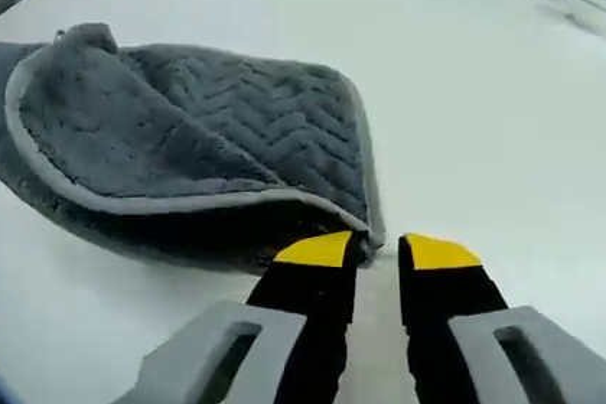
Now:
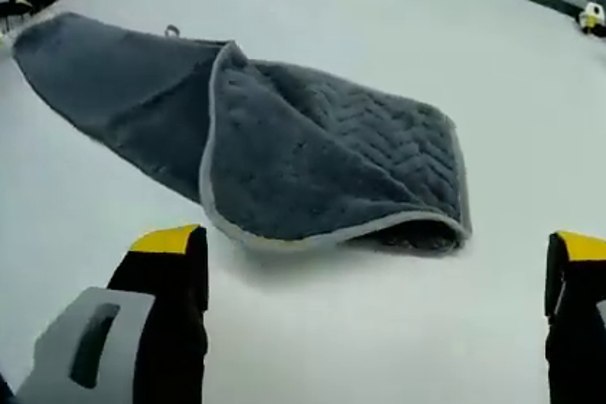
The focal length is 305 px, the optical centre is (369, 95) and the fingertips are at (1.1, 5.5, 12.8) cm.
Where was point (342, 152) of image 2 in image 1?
[197, 132]
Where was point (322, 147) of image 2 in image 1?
[170, 127]
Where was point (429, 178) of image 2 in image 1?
[316, 158]
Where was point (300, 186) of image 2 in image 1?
[132, 174]
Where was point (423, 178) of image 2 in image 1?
[308, 159]
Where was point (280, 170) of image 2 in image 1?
[111, 157]
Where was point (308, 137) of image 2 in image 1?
[154, 117]
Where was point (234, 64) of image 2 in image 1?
[103, 49]
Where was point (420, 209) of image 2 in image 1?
[282, 188]
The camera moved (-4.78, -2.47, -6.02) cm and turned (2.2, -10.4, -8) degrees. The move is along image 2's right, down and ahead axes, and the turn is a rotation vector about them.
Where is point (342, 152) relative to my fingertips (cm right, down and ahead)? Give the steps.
Same point in image 1: (197, 132)
Lens distortion: too large to triangulate
Estimated depth ≈ 20.4 cm
Right of the camera = (x - centre x) · depth / focal length = (342 - 369) · 20.4 / 305 = -1.8 cm
Down from the camera = (y - centre y) · depth / focal length = (152 - 95) · 20.4 / 305 = 3.8 cm
From the fingertips = (right, down, depth) - fingertips = (-1.8, 3.8, 20.4) - (1.1, 5.5, 12.8) = (-2.9, -1.7, 7.6) cm
Between the fingers? no
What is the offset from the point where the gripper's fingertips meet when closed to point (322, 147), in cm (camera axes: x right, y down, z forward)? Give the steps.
Same point in image 1: (170, 127)
Lens distortion: too large to triangulate
Estimated depth ≈ 20.2 cm
Right of the camera = (x - centre x) · depth / focal length = (322 - 369) · 20.2 / 305 = -3.1 cm
Down from the camera = (y - centre y) · depth / focal length = (147 - 95) · 20.2 / 305 = 3.4 cm
From the fingertips = (right, down, depth) - fingertips = (-3.1, 3.4, 20.2) - (1.1, 5.5, 12.8) = (-4.2, -2.1, 7.4) cm
Between the fingers? no
